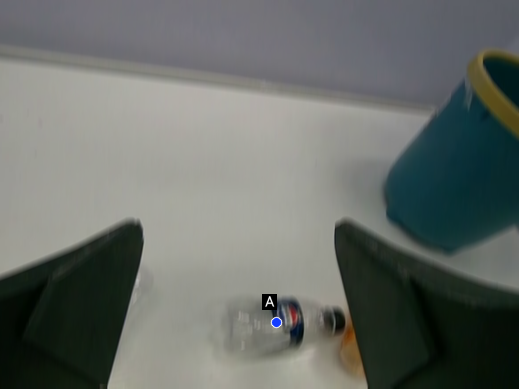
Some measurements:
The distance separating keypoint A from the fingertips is 27.8cm.
